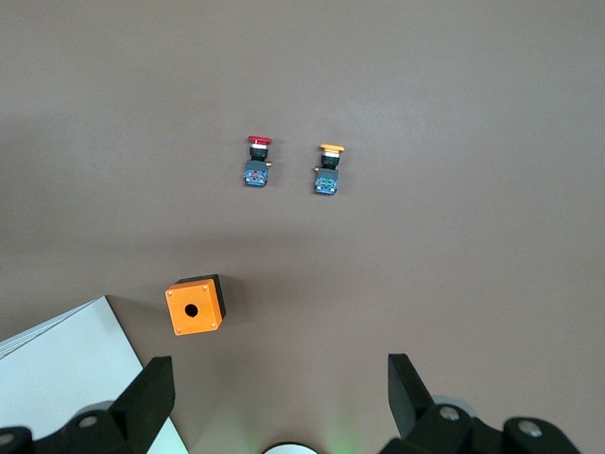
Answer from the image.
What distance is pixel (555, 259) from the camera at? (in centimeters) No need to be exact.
62 cm
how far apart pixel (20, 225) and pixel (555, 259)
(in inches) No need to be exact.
37 in
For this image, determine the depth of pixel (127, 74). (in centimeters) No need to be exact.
59 cm
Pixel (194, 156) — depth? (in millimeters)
609 mm
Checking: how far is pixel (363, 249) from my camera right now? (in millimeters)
628 mm
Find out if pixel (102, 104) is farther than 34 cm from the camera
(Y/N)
Y
